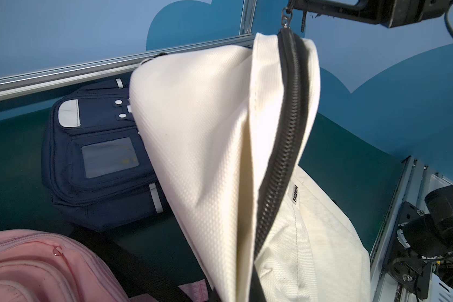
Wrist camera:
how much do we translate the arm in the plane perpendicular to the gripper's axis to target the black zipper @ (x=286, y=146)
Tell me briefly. 2.3 cm right and 5.0 cm up should do it.
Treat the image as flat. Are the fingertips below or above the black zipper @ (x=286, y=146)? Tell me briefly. In the image, the fingertips are below the black zipper @ (x=286, y=146).
